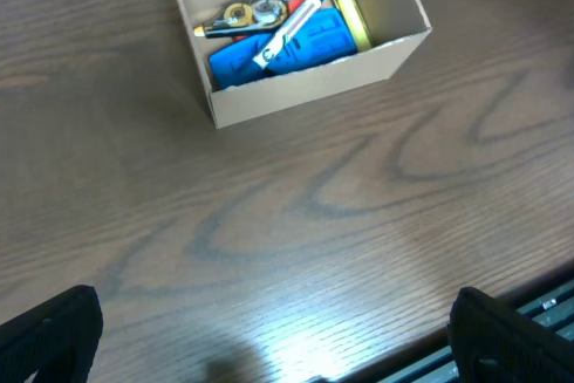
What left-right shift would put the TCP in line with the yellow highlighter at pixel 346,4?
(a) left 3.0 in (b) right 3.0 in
(b) right 3.0 in
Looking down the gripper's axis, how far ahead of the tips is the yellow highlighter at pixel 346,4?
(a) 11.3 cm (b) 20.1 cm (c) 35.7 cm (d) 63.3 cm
(c) 35.7 cm
